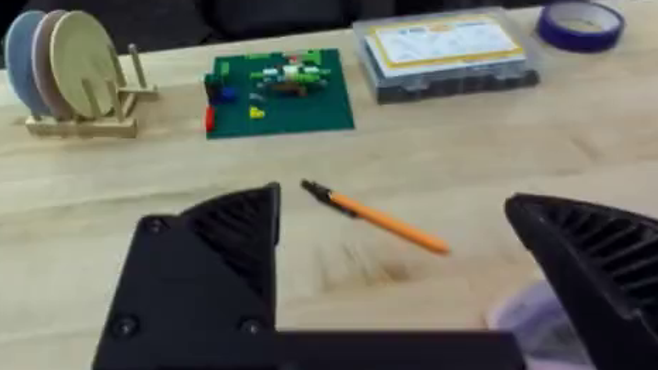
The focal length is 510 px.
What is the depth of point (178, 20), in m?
2.115
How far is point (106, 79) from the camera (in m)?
0.516
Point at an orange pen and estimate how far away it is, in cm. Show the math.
Position in the image: (333, 199)
Opposite edges: (301, 185), (447, 249)
Size in the image = √((447 − 301)² + (249 − 185)²) = 159 px
True size ≈ 13.6 cm
Distance = focal length × true size ÷ size in the image = 510 × 13.6 ÷ 159 = 43.6 cm
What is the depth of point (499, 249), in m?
0.411
